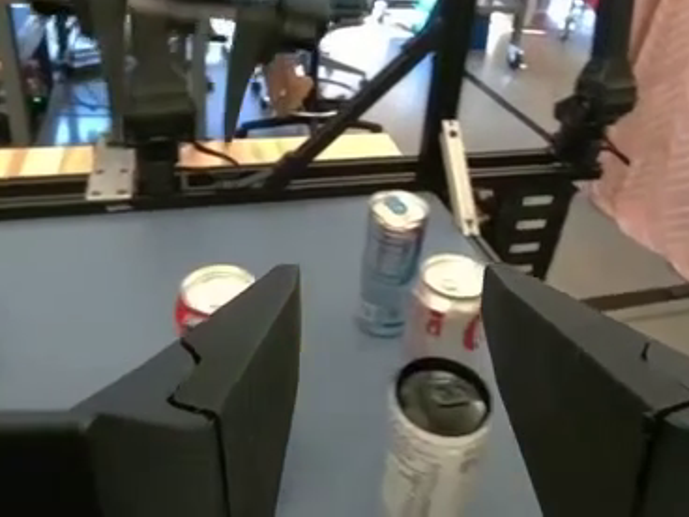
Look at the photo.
- how far left or right do the fingers have to go to be in line with the can at (437,424)
[centimetres]
= 4.3 to the right
- In the camera on the hand, the can at (437,424) is how much up or down from the gripper center line? [centimetres]
= 17.3 down
- What's the remaining forward stroke to the can at (437,424)? [centimetres] Just the number.
= 16.2
